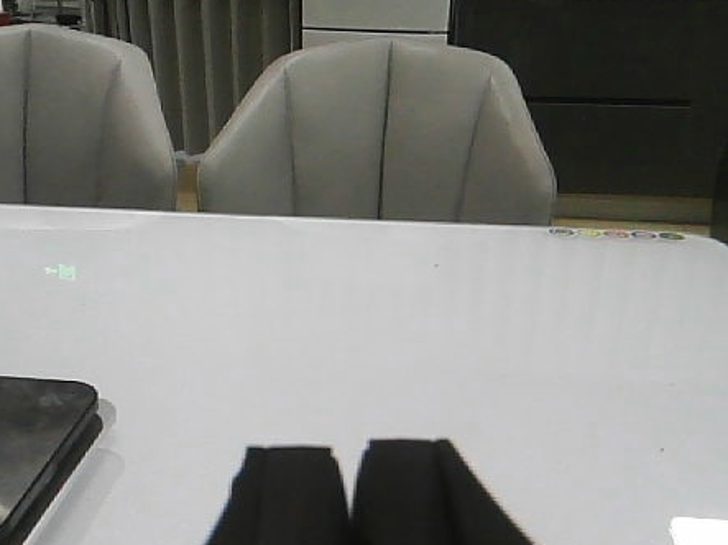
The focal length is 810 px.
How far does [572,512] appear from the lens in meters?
0.427

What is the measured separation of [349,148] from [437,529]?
108.8cm

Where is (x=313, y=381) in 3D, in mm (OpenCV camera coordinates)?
(-35, 74, 548)

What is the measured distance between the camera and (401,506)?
0.108 metres

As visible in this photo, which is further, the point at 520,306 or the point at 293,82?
the point at 293,82

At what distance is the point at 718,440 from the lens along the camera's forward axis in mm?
498

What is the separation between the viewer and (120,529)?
0.397 meters

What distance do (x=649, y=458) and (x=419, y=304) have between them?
246 millimetres

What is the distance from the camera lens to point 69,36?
1190 millimetres

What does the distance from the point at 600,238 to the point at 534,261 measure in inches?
4.21

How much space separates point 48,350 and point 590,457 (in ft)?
1.236

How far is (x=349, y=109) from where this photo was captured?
1.167m

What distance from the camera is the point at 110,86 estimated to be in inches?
45.15

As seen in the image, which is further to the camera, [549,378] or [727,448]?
[549,378]

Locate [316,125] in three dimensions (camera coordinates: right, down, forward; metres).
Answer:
(-0.068, -0.211, 1.159)

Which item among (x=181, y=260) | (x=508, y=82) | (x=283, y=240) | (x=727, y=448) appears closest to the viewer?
(x=727, y=448)

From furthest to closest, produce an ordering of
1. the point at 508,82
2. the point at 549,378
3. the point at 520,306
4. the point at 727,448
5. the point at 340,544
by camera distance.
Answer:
the point at 508,82 → the point at 520,306 → the point at 549,378 → the point at 727,448 → the point at 340,544

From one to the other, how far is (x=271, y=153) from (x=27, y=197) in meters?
0.387

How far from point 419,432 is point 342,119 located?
74.8cm

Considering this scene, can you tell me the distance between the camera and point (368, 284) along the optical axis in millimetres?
712

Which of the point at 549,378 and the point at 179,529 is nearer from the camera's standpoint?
the point at 179,529

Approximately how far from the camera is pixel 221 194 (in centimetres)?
109.2

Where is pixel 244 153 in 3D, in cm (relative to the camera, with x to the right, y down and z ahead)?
(-16.5, -16.4, 110.8)
